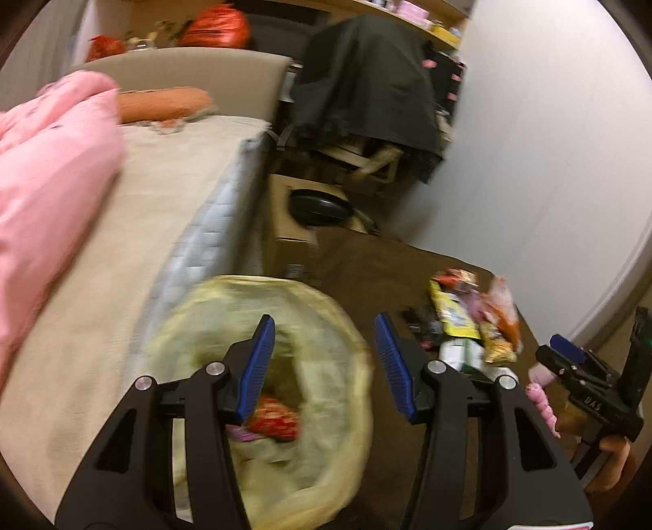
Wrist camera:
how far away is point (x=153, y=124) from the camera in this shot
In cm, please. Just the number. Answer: 62.7
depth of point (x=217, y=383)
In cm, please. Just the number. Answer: 6.6
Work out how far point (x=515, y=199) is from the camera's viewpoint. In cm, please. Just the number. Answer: 73.1
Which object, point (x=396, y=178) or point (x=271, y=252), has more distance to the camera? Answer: point (x=396, y=178)
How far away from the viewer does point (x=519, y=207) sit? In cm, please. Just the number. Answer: 70.9
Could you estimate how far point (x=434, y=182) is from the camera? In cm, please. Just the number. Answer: 129.4
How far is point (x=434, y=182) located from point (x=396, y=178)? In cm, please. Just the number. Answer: 34.4
